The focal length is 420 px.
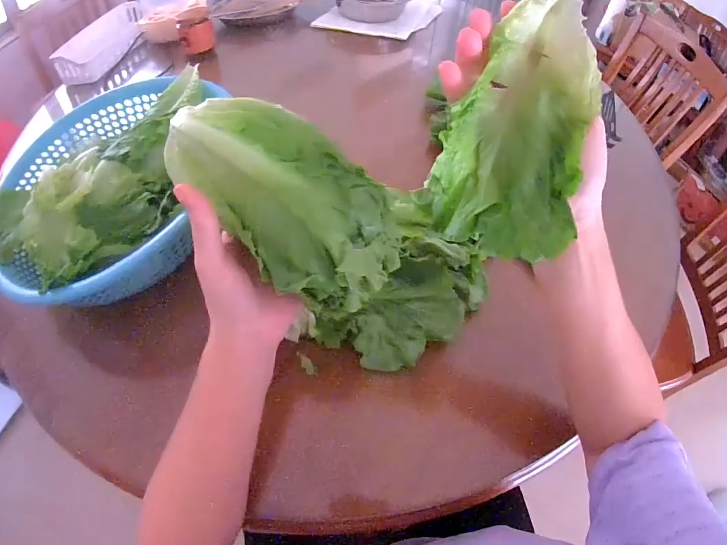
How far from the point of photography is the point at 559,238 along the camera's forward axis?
229 mm

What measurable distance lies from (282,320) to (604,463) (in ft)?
0.93

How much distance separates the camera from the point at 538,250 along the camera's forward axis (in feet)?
0.77

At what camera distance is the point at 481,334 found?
1.256ft

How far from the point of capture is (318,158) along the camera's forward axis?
10.61 inches

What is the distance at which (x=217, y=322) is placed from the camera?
278 millimetres

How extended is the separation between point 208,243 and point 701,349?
1.07 m

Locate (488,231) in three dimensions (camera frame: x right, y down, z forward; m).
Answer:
(0.076, -0.026, 0.246)

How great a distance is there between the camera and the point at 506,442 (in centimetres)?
36.1

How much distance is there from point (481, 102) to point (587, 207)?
0.307 feet

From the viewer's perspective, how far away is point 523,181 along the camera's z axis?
234 millimetres

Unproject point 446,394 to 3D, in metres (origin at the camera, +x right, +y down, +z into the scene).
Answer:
(0.078, 0.113, 0.373)

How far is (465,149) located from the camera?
23.8 cm

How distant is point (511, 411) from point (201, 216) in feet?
1.05

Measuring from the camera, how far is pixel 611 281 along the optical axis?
0.26 metres

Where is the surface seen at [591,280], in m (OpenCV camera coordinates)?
(0.151, 0.002, 0.247)
